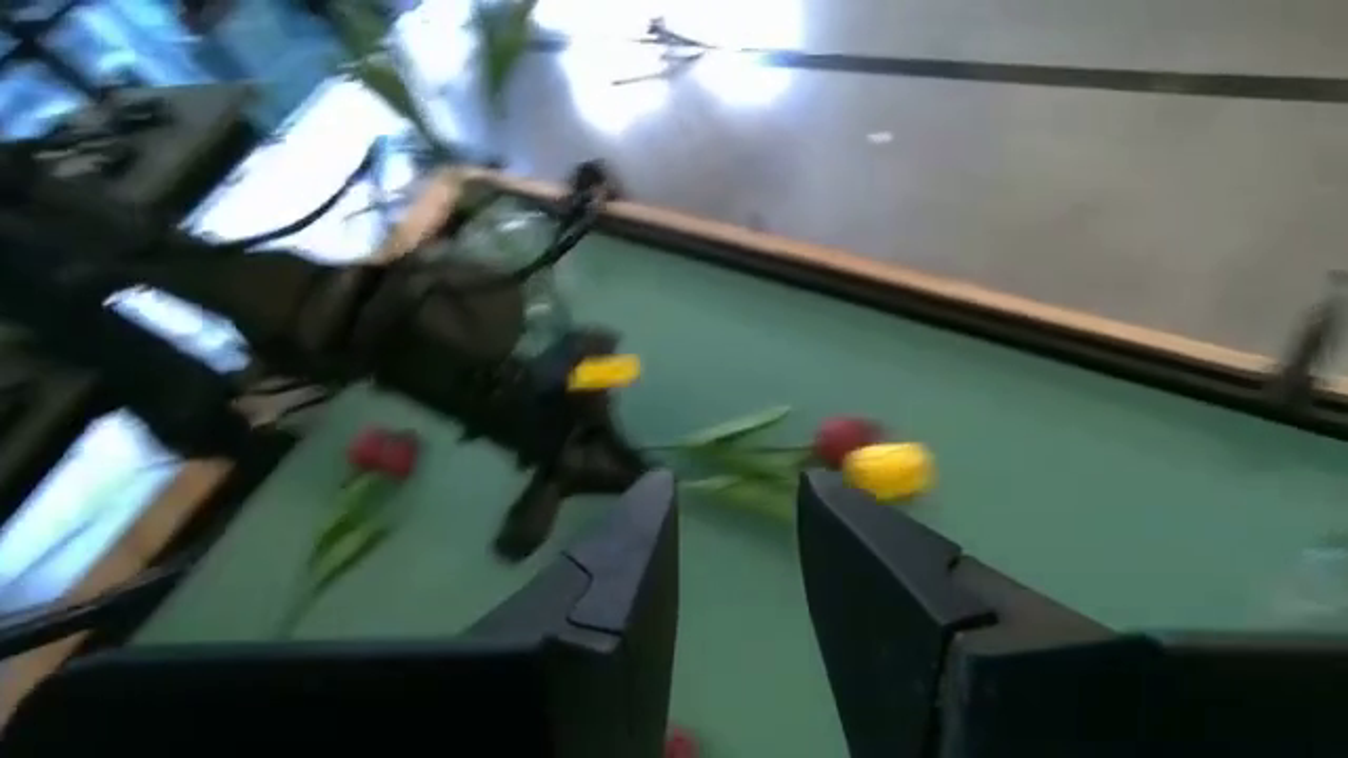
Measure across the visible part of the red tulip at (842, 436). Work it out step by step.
True size ≈ 4.2 cm
Edge pixels: (816, 454), (869, 419)
Apparent size = √((869 − 816)² + (454 − 419)²) = 64 px
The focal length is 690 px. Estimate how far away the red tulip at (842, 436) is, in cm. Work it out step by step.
Distance from the camera = focal length × true size ÷ apparent size = 690 × 4.2 ÷ 64 = 45.3 cm
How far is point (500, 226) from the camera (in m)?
0.622
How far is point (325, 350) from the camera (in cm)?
39.1
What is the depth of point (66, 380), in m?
0.853
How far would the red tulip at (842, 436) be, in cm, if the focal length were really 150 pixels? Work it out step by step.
Distance from the camera = focal length × true size ÷ apparent size = 150 × 4.2 ÷ 64 = 9.8 cm
